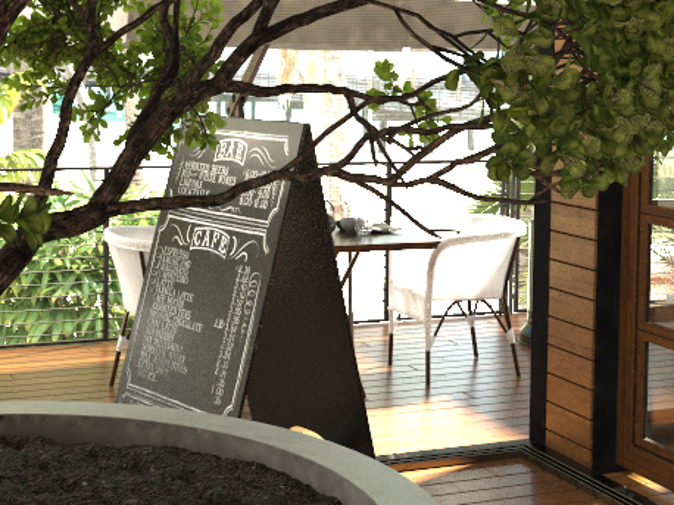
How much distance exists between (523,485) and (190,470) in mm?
2753

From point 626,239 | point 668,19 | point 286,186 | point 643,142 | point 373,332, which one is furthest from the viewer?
point 373,332

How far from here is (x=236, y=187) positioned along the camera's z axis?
78.1 inches

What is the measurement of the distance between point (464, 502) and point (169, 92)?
2547mm

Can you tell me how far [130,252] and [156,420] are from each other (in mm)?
3237

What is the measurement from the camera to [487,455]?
540 cm

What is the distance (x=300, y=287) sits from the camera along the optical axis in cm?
482

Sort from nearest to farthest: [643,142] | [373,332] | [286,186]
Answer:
1. [643,142]
2. [286,186]
3. [373,332]

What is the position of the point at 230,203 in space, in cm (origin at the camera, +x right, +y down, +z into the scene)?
(-38, -18, 468)

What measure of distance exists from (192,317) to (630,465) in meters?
1.82

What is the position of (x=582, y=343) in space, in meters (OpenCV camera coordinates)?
(0.96, 0.35, 5.24)

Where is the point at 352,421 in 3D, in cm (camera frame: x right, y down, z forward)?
(5, 61, 486)

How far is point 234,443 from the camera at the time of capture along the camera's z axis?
271 centimetres

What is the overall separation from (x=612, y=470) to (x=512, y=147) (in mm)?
4286

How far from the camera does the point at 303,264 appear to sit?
4760 millimetres

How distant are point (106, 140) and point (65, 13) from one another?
59.0 metres

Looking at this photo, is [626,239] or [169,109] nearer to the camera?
[169,109]

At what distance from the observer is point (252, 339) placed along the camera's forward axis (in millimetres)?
4442

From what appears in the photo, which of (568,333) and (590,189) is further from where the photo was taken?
(568,333)

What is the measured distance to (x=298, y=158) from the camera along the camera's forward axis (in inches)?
77.9

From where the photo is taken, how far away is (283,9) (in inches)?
201

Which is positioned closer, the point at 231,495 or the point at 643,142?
the point at 643,142

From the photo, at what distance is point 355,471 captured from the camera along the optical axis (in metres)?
2.49
